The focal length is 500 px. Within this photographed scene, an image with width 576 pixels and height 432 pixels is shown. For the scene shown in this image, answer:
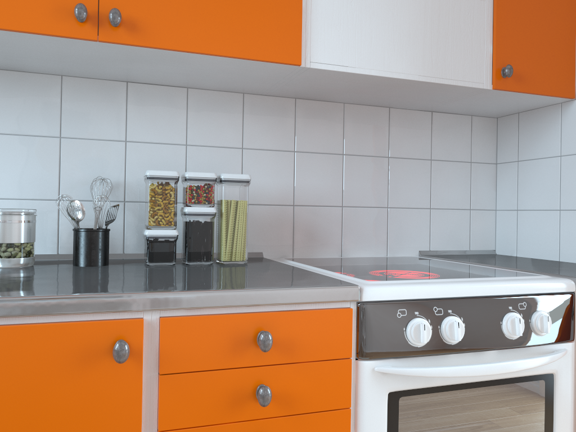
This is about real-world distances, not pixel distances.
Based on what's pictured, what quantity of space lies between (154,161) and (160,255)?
0.35 meters

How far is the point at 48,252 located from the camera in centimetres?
147

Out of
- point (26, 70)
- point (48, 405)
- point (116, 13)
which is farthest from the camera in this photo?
point (26, 70)

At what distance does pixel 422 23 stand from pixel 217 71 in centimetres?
62

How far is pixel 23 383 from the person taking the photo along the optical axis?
843 millimetres

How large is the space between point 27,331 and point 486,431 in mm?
1018

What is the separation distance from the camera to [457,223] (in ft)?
6.38

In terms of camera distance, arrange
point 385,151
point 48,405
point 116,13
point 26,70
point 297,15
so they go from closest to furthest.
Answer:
point 48,405, point 116,13, point 297,15, point 26,70, point 385,151

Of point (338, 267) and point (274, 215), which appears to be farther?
point (274, 215)

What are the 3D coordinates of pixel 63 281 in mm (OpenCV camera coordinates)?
(-434, 147, 1031)

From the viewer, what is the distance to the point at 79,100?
1.50m

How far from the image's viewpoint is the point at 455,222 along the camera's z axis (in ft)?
6.37

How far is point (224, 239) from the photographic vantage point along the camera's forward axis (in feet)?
4.69

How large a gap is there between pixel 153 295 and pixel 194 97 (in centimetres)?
87

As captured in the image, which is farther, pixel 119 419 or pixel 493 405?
pixel 493 405

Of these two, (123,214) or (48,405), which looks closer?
(48,405)

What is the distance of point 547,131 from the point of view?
5.83 feet

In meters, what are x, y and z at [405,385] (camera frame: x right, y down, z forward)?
(0.29, 0.38, 1.09)

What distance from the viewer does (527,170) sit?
1.85 metres

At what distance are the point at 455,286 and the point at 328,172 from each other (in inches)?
28.9

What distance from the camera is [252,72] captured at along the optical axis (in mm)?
1425

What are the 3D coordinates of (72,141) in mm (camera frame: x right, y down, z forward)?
(-601, -206, 1491)

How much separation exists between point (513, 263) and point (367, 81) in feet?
2.46
